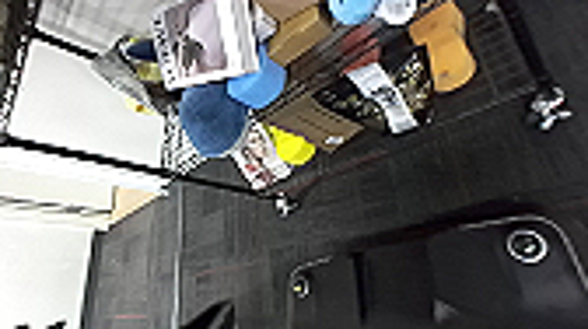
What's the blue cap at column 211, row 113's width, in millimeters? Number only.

104

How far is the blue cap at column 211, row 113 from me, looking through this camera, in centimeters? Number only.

59.9

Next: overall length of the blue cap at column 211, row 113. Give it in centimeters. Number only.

15.2

